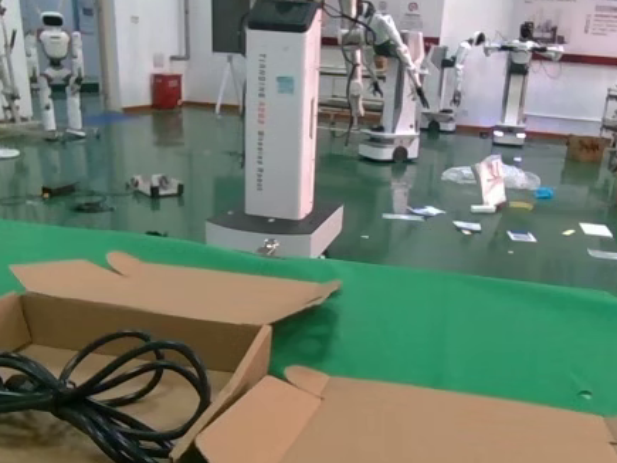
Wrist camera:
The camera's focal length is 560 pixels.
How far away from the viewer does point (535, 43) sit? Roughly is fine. 582 cm
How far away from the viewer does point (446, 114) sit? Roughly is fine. 623 cm
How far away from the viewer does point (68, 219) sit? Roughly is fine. 360 cm
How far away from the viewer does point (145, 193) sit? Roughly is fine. 419 cm
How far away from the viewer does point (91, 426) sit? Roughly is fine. 39 cm
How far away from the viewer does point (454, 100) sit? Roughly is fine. 615 cm
